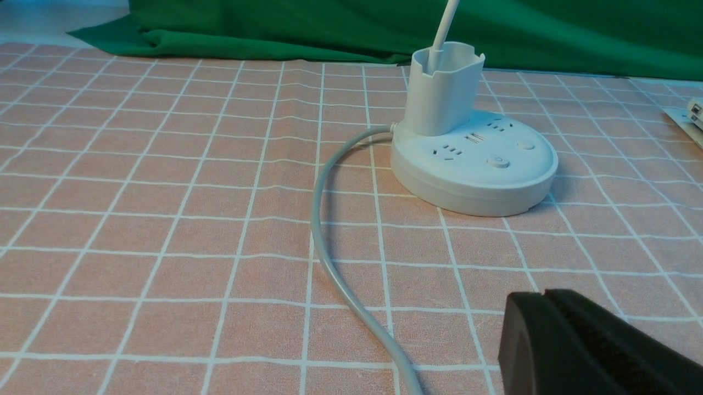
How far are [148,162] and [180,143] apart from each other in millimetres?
37

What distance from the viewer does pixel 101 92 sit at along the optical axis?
19.43 inches

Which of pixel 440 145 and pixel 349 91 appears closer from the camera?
pixel 440 145

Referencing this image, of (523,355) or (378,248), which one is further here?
(378,248)

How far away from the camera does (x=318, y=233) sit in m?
0.336

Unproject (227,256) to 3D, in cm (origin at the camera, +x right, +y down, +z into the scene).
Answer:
(-8.2, 3.4, 32.1)

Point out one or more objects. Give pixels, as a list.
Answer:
- cord (324, 259)

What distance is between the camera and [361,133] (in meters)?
0.467

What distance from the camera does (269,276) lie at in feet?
1.012

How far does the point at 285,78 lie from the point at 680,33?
0.489 meters

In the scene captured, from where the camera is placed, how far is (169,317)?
27.9 centimetres

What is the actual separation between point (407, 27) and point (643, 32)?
0.292 meters

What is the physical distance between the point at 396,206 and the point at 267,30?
1.087ft

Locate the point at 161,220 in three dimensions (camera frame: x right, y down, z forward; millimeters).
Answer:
(-133, 12, 345)

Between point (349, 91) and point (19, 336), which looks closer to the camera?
point (19, 336)

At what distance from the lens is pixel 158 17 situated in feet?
1.912

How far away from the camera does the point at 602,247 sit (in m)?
0.355

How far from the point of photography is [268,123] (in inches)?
18.37
